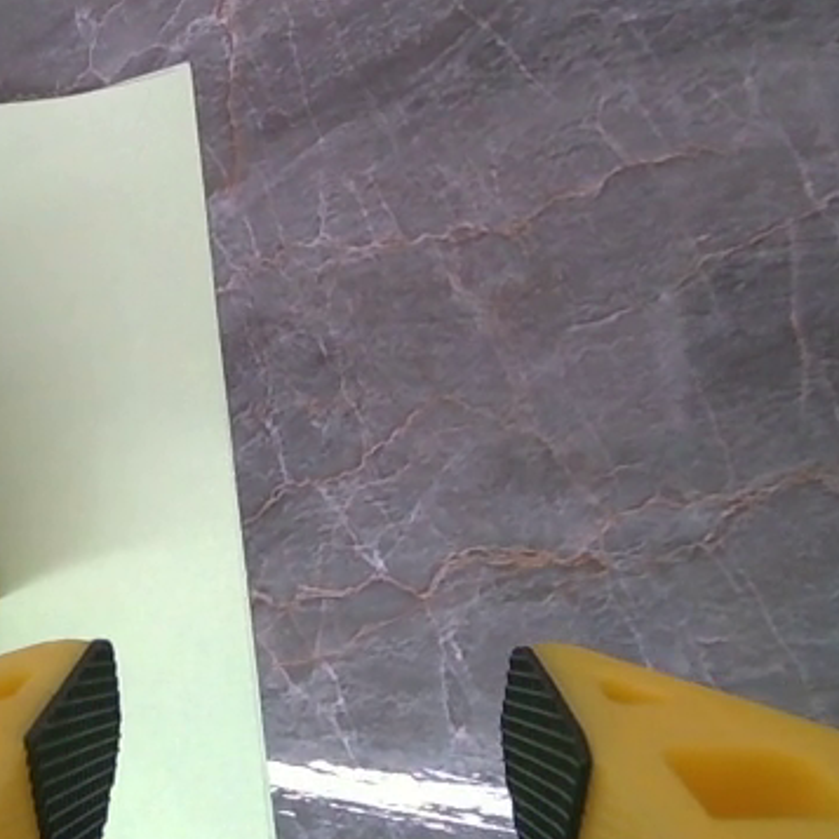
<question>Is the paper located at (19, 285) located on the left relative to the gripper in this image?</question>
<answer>yes</answer>
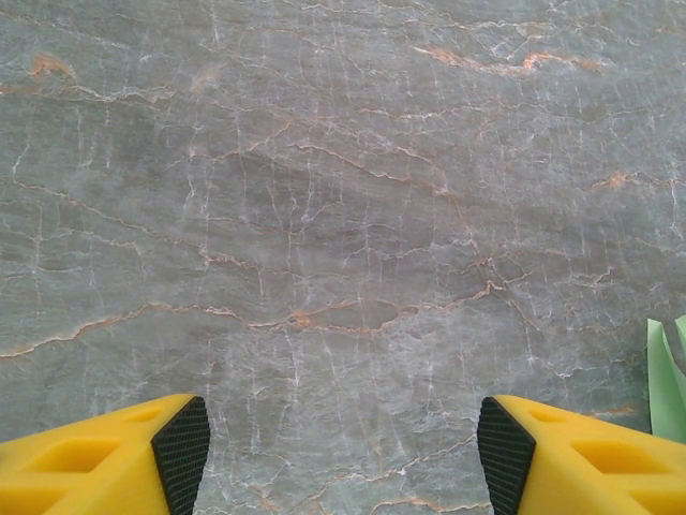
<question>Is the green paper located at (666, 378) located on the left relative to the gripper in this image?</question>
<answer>no</answer>
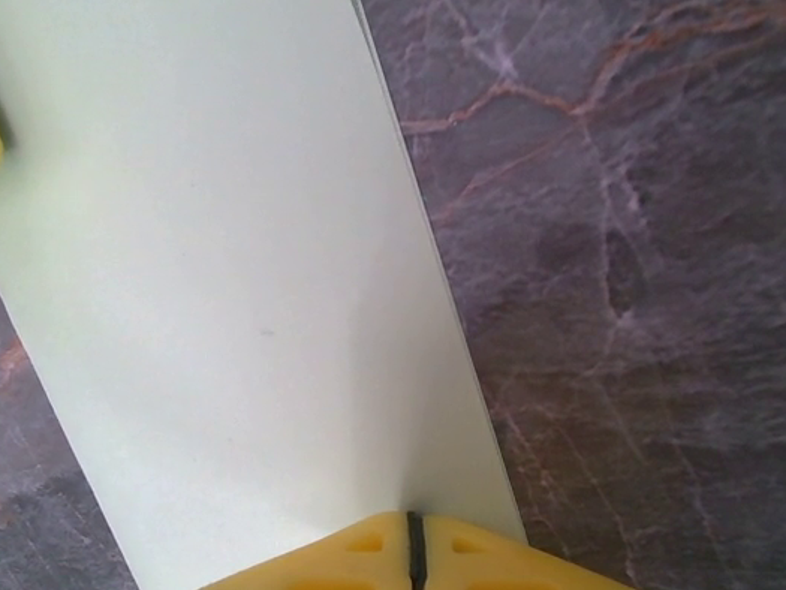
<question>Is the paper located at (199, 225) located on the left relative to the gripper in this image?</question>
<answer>yes</answer>
